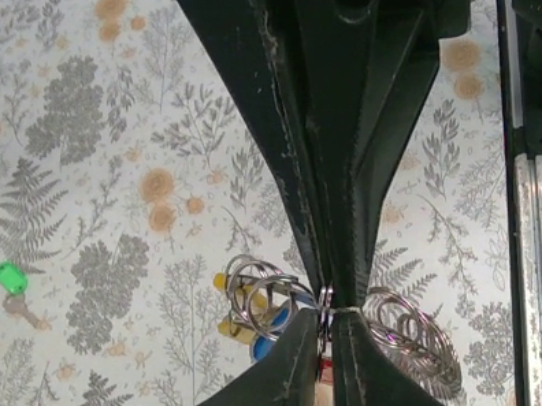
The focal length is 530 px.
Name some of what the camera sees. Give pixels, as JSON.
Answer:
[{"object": "keyring", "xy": [260, 286]}]

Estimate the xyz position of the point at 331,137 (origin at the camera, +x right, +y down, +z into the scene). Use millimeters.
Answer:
(13, -14, 115)

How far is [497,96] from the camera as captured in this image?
530 mm

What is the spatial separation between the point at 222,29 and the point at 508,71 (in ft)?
1.68

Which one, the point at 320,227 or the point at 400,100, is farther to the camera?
the point at 400,100

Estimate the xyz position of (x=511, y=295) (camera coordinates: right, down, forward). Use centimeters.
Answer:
(21.5, 8.3, 45.1)

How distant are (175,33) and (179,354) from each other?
1.285 ft

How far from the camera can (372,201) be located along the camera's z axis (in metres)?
0.15

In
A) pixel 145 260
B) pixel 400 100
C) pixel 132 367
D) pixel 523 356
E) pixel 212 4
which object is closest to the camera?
pixel 212 4

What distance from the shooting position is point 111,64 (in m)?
0.70

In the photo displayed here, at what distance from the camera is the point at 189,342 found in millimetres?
520

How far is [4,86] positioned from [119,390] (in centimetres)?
43.5

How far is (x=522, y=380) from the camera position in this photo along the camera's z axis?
0.42m

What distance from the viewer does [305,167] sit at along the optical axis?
0.12 metres

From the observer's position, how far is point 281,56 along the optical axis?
11.1cm

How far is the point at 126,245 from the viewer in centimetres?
58.5

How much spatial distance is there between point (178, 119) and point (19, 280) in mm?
247

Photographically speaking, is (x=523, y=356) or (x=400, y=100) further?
(x=523, y=356)
